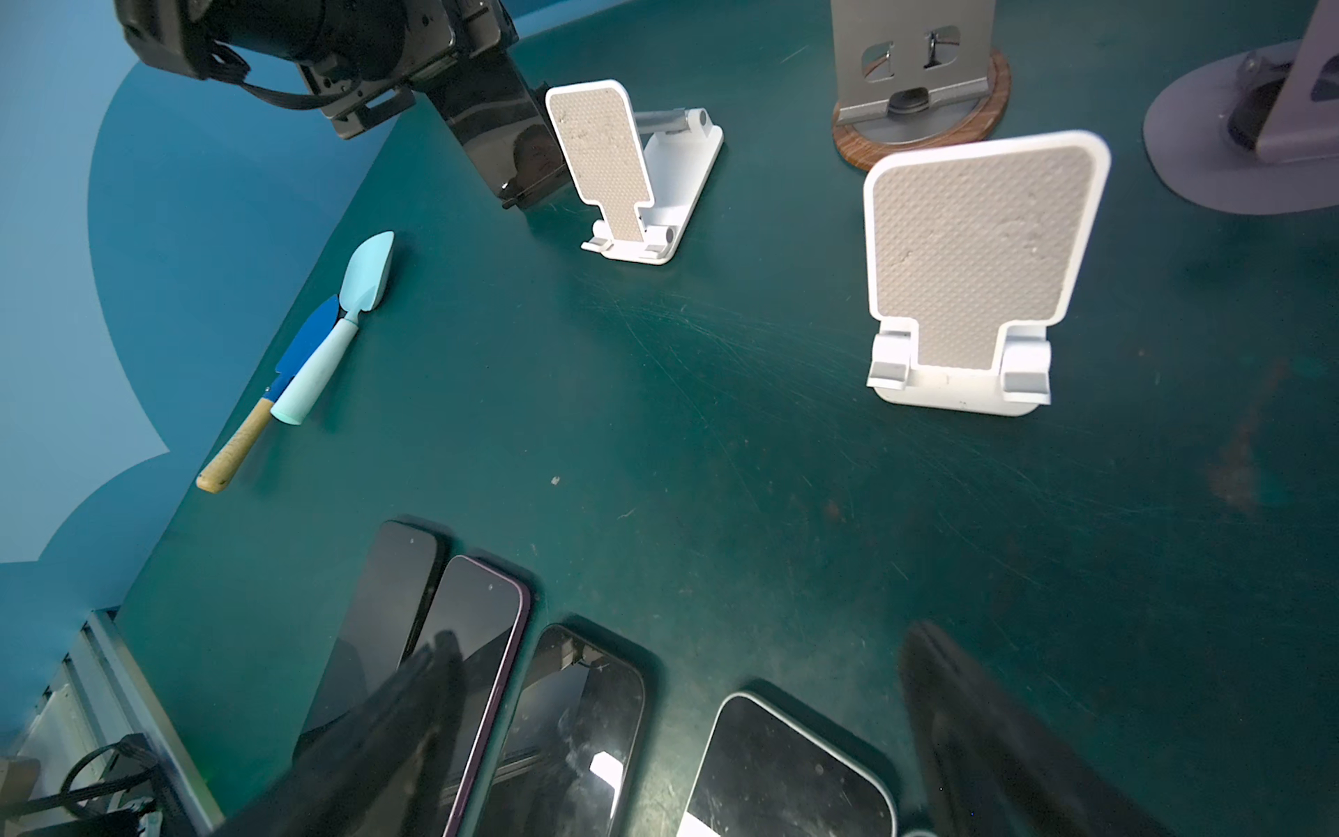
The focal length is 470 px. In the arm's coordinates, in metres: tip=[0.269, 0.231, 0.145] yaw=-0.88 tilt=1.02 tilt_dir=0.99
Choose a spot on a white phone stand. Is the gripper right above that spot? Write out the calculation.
White phone stand: at (644, 184)
Spot straight below the gripper: (802, 648)
Gap right in the image ≈ -0.055 m
Gap up in the image ≈ 0.238 m
Image right, in the arm's axes = (cos(yaw), sin(yaw)) = (cos(-0.88), sin(-0.88)) = (0.637, -0.771)
Image up, in the arm's axes = (-sin(yaw), cos(yaw)) = (0.771, 0.637)
Move = gap right × image right + gap up × image up = -0.055 × (0.637, -0.771) + 0.238 × (0.771, 0.637) = (0.148, 0.194) m
Goal = tip + move = (0.269, 0.231) + (0.148, 0.194) = (0.417, 0.425) m
Distance to move = √(0.148² + 0.194²) = 0.244 m
Lined up (within 0.02 m)? 0.244 ≥ 0.02, so no
